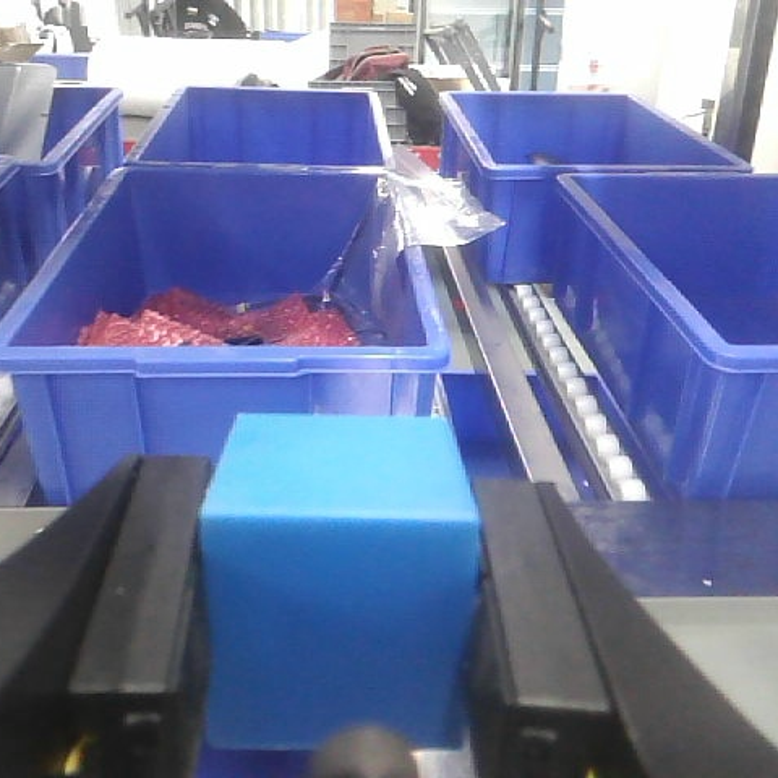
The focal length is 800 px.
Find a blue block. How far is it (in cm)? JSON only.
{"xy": [339, 566], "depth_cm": 9.9}
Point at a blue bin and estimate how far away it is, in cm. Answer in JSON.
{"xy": [227, 349], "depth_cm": 59.5}
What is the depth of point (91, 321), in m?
0.793
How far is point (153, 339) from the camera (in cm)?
70.7
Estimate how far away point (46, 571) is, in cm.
8.6
